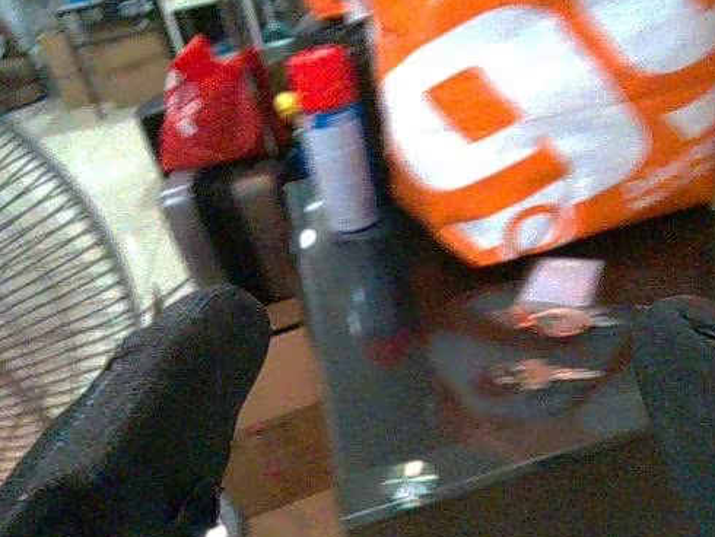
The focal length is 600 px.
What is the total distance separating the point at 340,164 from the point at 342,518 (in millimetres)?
355

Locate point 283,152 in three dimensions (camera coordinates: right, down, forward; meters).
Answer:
(-0.143, -0.227, 1.185)

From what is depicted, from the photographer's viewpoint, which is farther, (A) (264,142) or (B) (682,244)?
(A) (264,142)

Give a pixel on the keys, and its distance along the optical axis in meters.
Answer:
[537,377], 0.409 meters

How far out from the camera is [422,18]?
1.482ft

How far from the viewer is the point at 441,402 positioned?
413mm

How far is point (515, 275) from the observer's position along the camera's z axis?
0.513m

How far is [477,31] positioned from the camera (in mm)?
441

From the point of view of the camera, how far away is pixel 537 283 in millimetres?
492

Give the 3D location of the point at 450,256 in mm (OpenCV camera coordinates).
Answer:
(89, -11, 562)

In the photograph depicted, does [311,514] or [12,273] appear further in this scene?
[311,514]

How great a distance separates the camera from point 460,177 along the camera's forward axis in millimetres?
494

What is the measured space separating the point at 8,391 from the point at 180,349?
16.27 inches

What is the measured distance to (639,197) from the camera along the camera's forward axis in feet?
1.654

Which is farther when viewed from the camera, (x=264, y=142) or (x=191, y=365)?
(x=264, y=142)

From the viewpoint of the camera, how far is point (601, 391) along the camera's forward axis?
384 millimetres

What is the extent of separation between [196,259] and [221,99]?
0.306 m

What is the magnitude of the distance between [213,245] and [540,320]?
0.838 m
